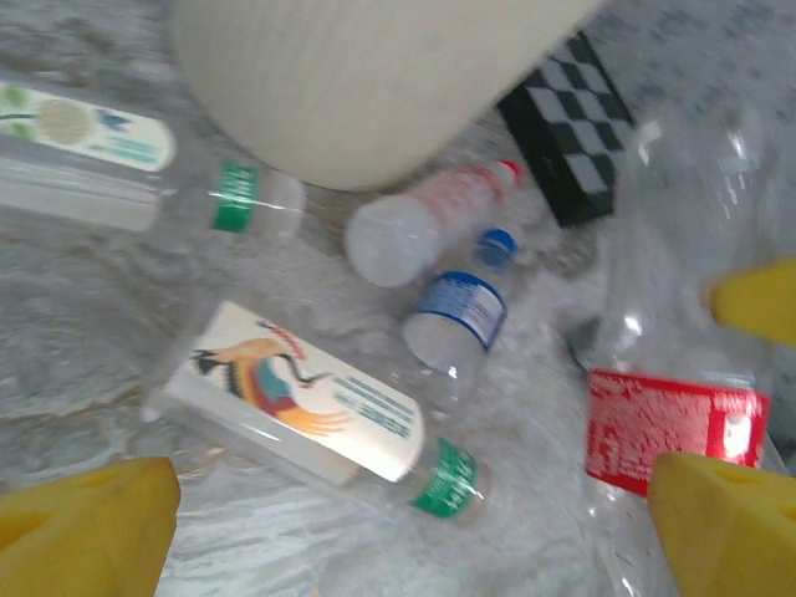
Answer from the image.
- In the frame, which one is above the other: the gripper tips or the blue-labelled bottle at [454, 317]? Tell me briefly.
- The blue-labelled bottle at [454, 317] appears above the gripper tips in the frame.
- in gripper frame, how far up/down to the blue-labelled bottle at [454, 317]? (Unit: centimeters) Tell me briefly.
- Move 8 centimeters down.
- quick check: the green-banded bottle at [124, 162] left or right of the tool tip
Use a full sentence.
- The side of the gripper that the green-banded bottle at [124, 162] is on is the left.
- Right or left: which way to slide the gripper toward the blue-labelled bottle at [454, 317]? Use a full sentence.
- The lateral correction needed for the blue-labelled bottle at [454, 317] is to the right.
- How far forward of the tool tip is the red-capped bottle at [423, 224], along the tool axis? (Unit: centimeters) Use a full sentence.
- To be level with the red-capped bottle at [423, 224], the gripper must still advance 23 centimeters.
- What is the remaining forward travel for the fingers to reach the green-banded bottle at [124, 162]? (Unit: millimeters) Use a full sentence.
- The approach depth from the fingertips to the green-banded bottle at [124, 162] is about 161 millimeters.
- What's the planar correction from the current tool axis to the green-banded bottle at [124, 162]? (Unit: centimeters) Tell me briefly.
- Move 13 centimeters left and 3 centimeters up.
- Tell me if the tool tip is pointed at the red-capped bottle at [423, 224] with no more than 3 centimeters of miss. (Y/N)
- Y
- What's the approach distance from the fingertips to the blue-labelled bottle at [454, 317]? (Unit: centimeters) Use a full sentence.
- Along where the gripper points, the separation between its tips and the blue-labelled bottle at [454, 317] is 21 centimeters.
